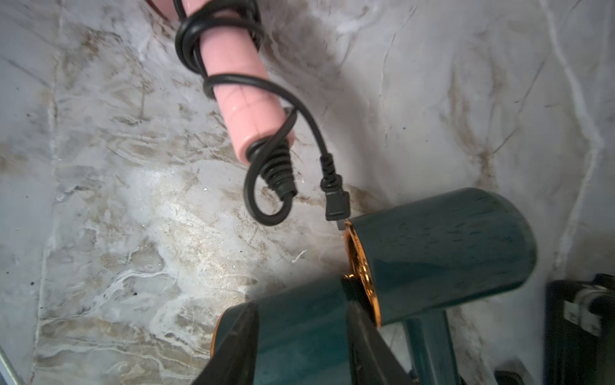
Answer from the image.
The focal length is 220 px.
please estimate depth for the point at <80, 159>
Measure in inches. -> 8.6 in
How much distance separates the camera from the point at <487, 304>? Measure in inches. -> 7.9 in
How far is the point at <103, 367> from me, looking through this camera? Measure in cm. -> 21.7 cm
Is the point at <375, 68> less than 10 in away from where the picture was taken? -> Yes
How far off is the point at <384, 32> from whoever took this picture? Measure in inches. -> 8.1 in
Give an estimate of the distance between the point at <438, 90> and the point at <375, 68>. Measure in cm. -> 6.2 cm
